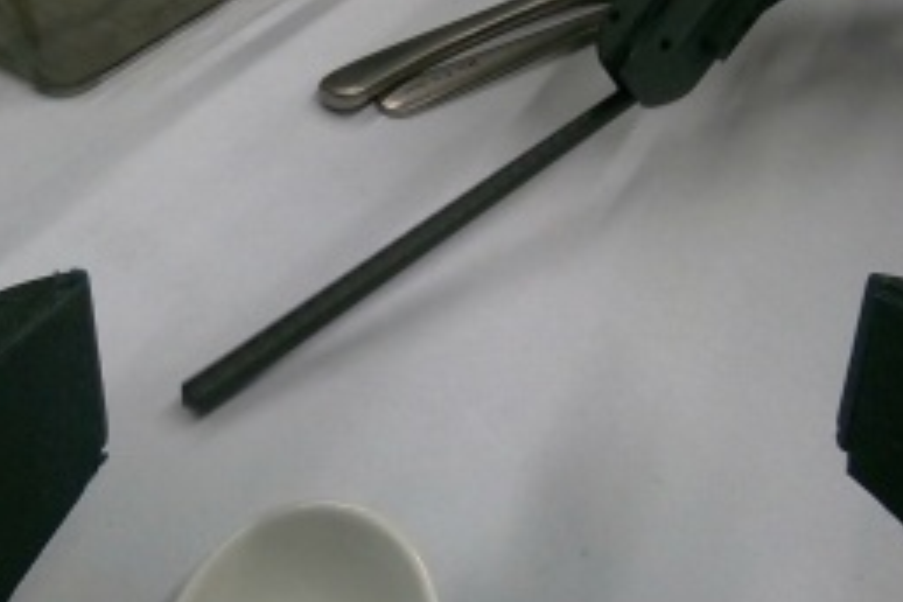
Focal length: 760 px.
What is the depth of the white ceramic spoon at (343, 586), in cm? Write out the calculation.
Real span ≈ 3.9 cm
Edge pixels: (183, 586), (432, 586)
Span in the image = 432 − 183 = 249 px
Distance from the camera = focal length × real span ÷ span in the image = 760 × 3.9 ÷ 249 = 11.9 cm
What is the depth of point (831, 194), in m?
0.224
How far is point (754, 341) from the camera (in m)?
0.183
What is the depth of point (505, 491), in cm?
15.0
